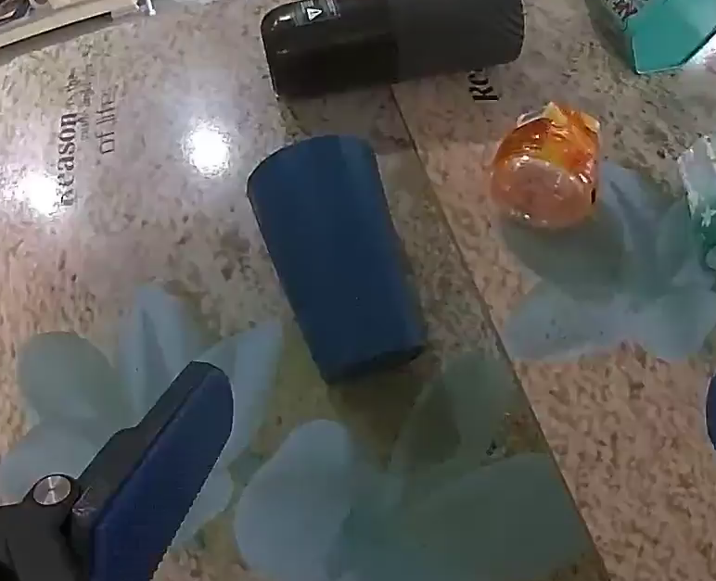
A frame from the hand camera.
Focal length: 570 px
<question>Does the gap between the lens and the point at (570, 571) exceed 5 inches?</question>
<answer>yes</answer>
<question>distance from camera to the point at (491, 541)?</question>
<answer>~10.8 inches</answer>
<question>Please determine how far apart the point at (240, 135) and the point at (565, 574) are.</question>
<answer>~13.5 inches</answer>
